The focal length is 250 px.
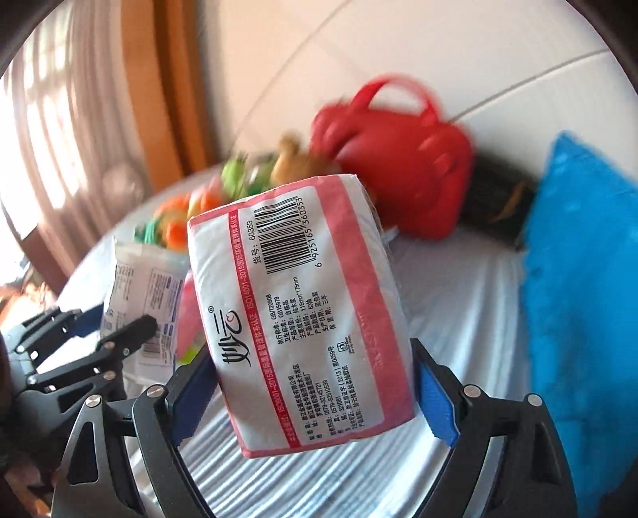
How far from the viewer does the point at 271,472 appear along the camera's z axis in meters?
0.197

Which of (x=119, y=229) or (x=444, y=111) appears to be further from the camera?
(x=119, y=229)

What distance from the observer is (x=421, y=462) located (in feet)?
0.631

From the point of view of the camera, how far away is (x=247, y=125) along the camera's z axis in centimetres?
69.6

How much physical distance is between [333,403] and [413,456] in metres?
0.212

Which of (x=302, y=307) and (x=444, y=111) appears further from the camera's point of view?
(x=444, y=111)

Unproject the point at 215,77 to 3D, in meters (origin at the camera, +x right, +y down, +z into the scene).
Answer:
(-0.336, -0.656, 0.596)

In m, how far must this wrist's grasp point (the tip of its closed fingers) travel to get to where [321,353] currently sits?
0.037

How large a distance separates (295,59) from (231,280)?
0.690 m

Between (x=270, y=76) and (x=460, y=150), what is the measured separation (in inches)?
22.66

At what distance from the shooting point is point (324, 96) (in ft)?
1.758

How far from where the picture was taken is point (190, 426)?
0.067 m

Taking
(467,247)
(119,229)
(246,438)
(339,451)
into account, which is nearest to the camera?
(246,438)

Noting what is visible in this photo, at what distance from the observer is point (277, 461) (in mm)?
207

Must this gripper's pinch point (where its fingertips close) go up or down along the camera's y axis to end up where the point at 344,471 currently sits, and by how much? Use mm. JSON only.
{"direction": "down", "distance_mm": 176}

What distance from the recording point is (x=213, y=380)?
9.4 centimetres

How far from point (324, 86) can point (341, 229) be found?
621 millimetres

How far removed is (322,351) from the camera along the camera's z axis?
0.305ft

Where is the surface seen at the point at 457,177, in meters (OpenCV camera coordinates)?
(0.214, -0.140, 0.308)

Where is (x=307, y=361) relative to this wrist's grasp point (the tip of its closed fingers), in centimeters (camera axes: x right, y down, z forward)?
(-0.4, -0.1, -3.7)

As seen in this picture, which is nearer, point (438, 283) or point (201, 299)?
point (201, 299)

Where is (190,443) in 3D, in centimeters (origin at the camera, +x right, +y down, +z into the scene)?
(-14.9, 20.6, 21.3)

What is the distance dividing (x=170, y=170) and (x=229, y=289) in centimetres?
87.9

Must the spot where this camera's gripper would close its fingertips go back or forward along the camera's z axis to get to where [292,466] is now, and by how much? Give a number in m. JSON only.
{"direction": "forward", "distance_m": 0.074}

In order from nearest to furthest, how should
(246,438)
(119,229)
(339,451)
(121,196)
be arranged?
(246,438)
(339,451)
(119,229)
(121,196)

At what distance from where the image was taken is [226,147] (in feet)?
2.598
